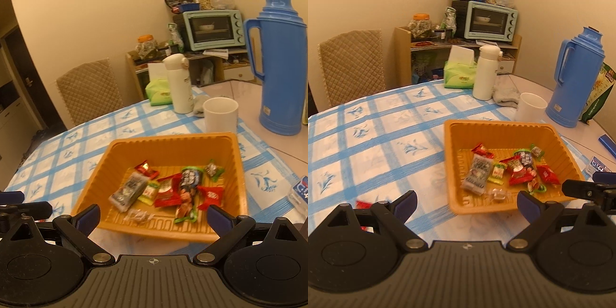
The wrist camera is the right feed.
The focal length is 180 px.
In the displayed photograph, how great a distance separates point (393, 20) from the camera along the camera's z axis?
0.941m

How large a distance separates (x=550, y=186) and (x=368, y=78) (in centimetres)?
118.5

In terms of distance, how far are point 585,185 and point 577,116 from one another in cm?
48.7

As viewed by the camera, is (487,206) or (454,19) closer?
(487,206)

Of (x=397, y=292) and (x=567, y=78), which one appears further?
(x=567, y=78)

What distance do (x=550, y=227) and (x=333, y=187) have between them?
1.289ft

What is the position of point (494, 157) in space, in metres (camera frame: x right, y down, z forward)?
(0.074, 0.007, 0.404)

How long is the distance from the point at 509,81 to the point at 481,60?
30.9 centimetres

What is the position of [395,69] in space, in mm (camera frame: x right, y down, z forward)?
(-535, -673, 1223)

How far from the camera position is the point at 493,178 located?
357mm

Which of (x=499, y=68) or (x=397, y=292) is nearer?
(x=397, y=292)

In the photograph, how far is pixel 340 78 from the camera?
858mm

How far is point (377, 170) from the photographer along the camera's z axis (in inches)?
13.67

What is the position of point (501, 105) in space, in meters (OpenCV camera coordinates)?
(0.132, -0.164, 0.567)

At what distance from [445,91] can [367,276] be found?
62.4 cm

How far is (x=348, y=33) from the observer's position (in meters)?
0.723

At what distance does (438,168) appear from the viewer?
1.209ft

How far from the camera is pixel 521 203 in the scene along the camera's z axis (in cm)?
12.9

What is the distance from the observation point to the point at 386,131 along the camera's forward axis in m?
0.431

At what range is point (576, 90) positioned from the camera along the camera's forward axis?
45.6 cm

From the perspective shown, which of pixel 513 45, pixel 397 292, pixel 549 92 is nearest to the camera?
pixel 397 292

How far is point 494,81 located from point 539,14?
3.161ft

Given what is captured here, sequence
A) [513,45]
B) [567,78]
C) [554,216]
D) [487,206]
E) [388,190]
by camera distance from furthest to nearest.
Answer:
[513,45]
[567,78]
[388,190]
[487,206]
[554,216]
